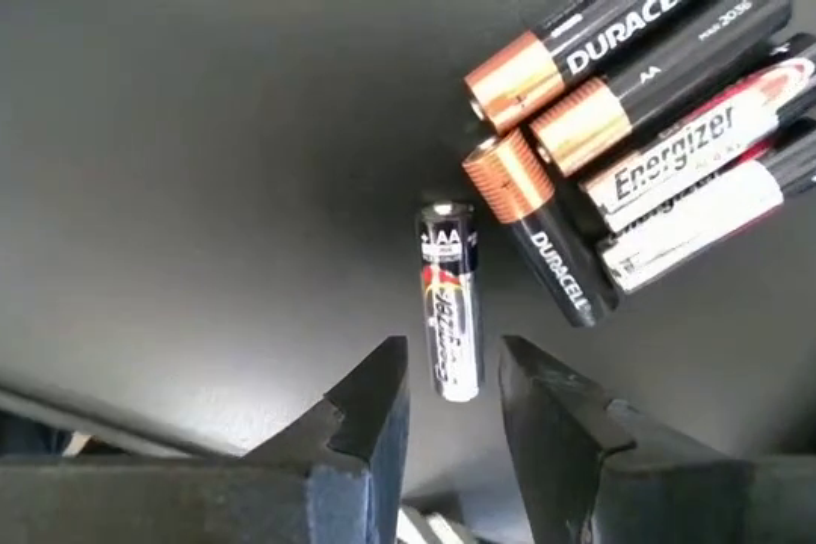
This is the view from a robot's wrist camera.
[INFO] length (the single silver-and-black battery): 2 in
